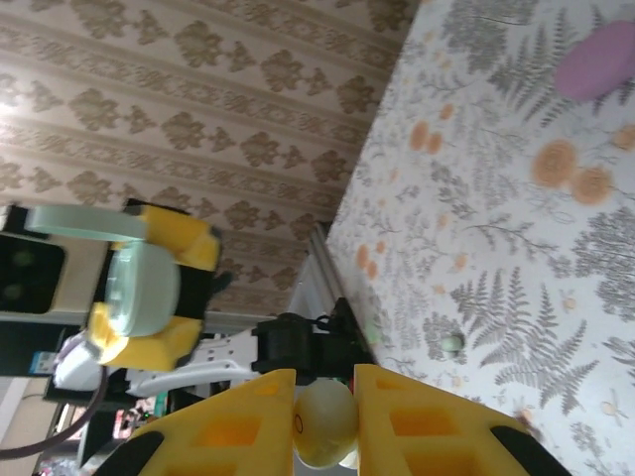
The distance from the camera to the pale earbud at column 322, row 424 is 78 millimeters.
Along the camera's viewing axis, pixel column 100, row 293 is 230 millimeters out.
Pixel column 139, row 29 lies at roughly 564 millimeters from the camera.
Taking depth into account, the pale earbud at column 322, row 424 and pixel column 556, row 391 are 289 millimeters apart.
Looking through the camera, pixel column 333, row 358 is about 534 millimeters away.
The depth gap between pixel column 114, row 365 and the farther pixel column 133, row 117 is 447 millimeters.
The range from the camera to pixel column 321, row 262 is 758 millimeters.
